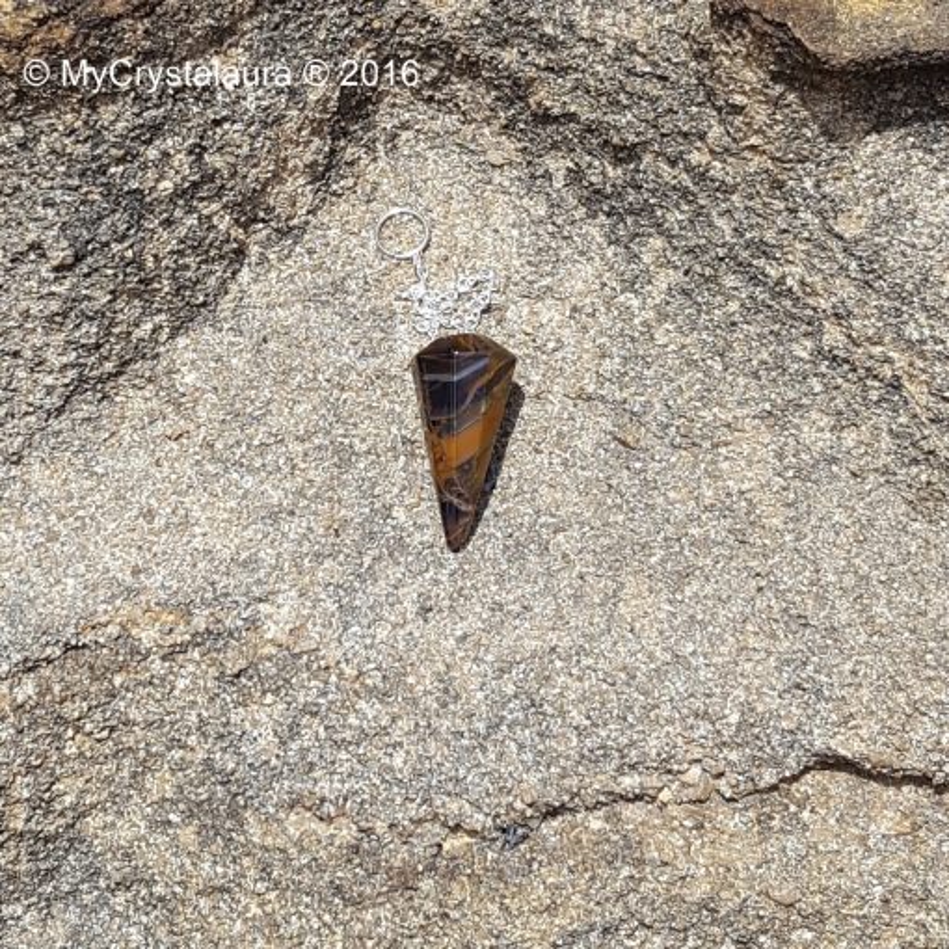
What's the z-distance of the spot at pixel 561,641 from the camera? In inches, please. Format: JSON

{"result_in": 13.7}

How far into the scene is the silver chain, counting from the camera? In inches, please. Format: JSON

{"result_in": 14.6}

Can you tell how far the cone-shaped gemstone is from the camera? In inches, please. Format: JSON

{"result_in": 14.0}

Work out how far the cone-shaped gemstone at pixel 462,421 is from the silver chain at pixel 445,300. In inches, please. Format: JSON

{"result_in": 1.1}

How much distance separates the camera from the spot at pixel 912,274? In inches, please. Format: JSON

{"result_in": 14.0}

